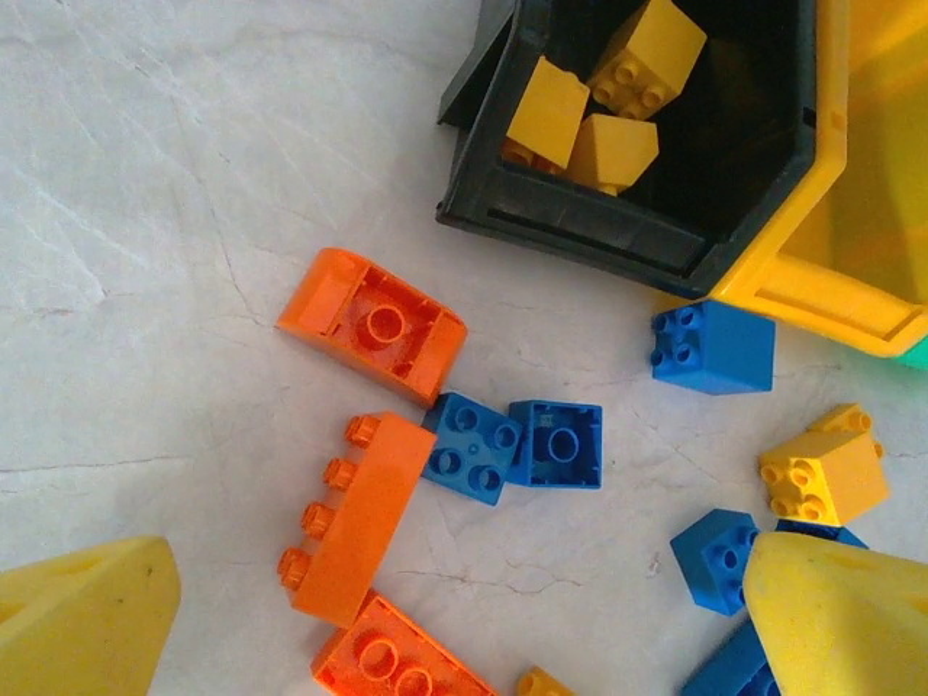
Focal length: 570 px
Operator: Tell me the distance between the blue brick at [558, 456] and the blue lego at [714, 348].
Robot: Approx. 81 mm.
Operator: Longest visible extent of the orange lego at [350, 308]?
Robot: Approx. 58 mm.
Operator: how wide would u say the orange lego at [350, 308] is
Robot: Approx. 33 mm.
